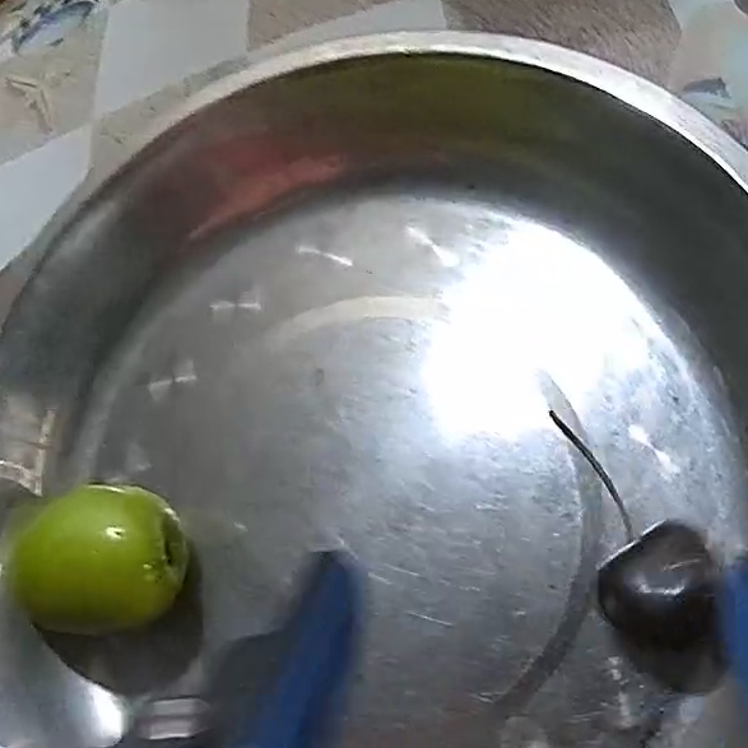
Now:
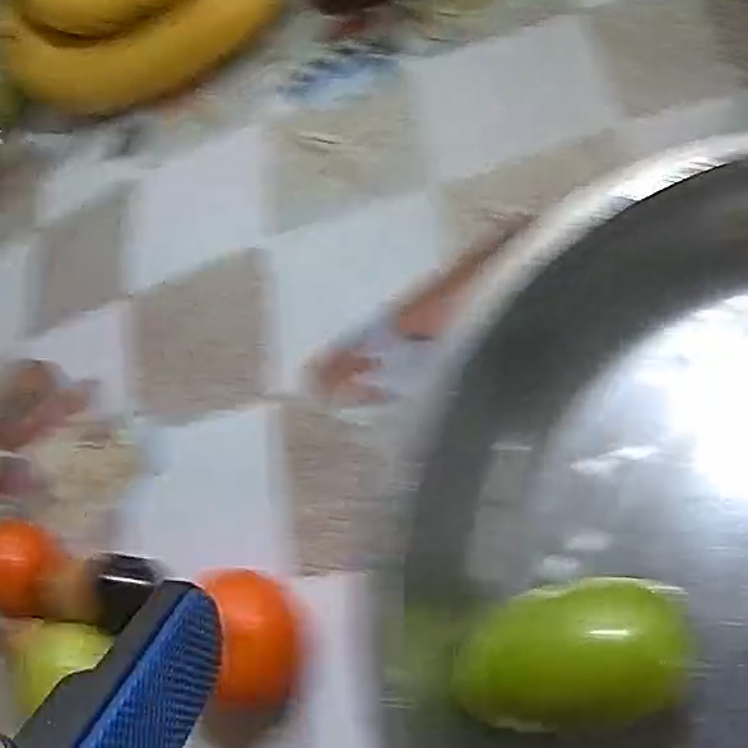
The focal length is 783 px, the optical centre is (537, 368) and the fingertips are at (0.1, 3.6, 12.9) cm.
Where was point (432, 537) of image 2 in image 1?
out of view
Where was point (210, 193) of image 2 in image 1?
out of view
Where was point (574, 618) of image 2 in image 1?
[75, 522]
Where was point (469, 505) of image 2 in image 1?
[39, 420]
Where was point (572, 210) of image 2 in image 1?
[134, 140]
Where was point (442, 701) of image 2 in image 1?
[3, 598]
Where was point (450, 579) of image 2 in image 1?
[16, 488]
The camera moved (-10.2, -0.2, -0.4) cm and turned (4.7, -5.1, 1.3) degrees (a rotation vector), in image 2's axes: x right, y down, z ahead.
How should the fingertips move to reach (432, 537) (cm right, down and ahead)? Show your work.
In image 1: out of view, so can't triangulate
Depth ~ 19.0 cm
Right of the camera = (x - centre x) * depth / focal length = (432 - 537) * 19.0 / 783 = -2.5 cm
Down from the camera = (y - centre y) * depth / focal length = (537 - 368) * 19.0 / 783 = 4.1 cm
Offset = (right, down, depth) - fingertips = (-2.5, 4.1, 19.0) - (0.1, 3.6, 12.9) = (-2.6, 0.5, 6.1) cm
Is that point where the fingertips would close? no
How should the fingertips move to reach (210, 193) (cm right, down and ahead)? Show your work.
In image 1: out of view, so can't triangulate
Depth ~ 28.5 cm
Right of the camera ~ -12.9 cm
Down from the camera ~ -6.9 cm
Offset = (right, down, depth) - fingertips = (-12.9, -6.9, 28.5) - (0.1, 3.6, 12.9) = (-13.0, -10.5, 15.6) cm
Is that point where the fingertips would close? no
